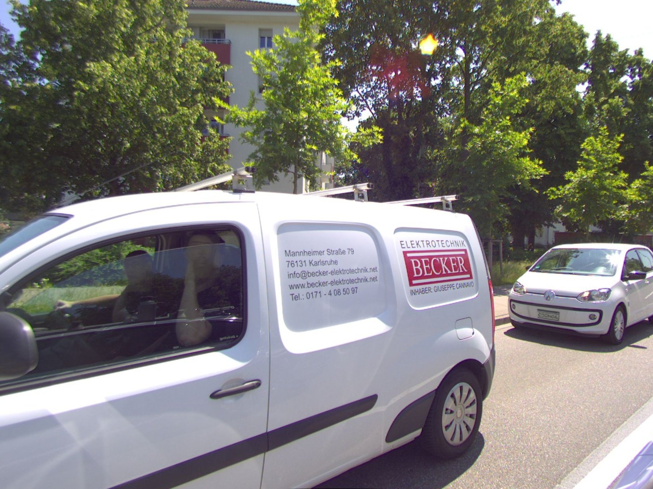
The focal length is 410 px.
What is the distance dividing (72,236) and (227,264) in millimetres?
652

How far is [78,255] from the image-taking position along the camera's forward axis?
1548mm

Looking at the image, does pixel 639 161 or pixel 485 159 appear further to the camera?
pixel 639 161

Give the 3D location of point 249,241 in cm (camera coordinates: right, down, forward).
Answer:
(-36, -2, 193)

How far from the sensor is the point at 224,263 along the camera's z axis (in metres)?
2.01

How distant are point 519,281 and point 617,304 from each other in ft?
4.67

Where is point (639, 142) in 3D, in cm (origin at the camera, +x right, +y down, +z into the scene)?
(2428, -760, 3061)

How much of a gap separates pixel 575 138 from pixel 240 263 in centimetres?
2674

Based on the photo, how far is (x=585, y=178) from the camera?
17.2 m

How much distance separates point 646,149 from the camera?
30.6 m

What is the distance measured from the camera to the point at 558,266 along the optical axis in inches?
311

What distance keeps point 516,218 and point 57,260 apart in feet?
86.7

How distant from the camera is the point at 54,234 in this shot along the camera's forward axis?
152 centimetres

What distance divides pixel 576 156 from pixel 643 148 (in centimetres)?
1240

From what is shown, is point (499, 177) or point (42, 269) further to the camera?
point (499, 177)

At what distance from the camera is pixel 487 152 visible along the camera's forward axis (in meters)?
13.1

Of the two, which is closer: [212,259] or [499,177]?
[212,259]

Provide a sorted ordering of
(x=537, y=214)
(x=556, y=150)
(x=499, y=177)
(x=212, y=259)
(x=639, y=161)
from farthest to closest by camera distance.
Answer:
(x=639, y=161) > (x=537, y=214) > (x=556, y=150) > (x=499, y=177) > (x=212, y=259)

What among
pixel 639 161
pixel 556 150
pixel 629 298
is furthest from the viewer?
pixel 639 161

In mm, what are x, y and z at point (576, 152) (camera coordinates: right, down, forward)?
(14475, -5129, 22971)

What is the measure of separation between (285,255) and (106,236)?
80cm

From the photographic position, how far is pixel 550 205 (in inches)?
936

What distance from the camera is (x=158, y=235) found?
1825 mm
